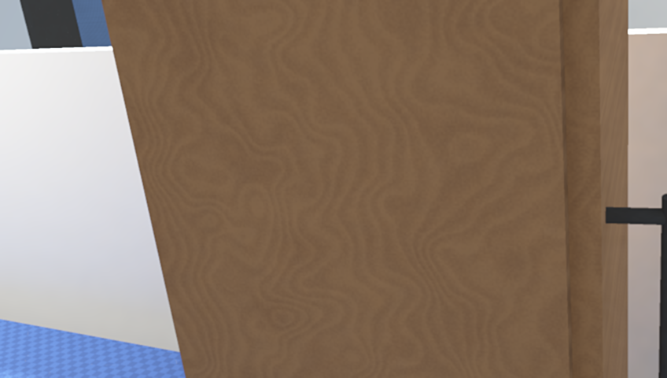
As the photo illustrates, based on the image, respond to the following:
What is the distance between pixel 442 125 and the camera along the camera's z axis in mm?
360

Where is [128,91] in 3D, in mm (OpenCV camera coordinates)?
(-104, -49, 413)

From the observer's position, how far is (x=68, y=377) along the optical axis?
1101mm

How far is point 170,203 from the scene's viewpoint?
0.43m

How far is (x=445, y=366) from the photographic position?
408mm

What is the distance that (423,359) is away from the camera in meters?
0.41

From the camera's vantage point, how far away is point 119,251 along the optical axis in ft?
3.96

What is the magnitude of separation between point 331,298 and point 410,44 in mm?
139

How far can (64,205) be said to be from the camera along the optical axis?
4.017 feet

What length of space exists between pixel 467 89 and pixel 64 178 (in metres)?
0.97

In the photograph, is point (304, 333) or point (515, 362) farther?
point (304, 333)

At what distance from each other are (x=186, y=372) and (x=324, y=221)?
0.463 ft

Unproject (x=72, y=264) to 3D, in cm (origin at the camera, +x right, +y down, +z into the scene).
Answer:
(-40.5, 11.7, 126.7)

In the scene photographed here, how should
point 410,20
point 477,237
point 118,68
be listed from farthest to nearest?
point 118,68
point 477,237
point 410,20

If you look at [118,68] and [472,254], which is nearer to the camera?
[472,254]

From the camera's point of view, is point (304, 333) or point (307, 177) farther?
point (304, 333)

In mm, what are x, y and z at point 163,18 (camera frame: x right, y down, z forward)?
(-81, -81, 390)

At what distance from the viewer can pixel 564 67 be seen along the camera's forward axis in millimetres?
345

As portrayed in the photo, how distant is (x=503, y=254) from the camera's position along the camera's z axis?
0.37m

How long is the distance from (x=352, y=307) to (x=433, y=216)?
0.229 feet

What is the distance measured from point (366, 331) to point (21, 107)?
92.3 centimetres

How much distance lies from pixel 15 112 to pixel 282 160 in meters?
0.92

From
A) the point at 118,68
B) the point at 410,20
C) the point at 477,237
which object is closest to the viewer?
the point at 410,20
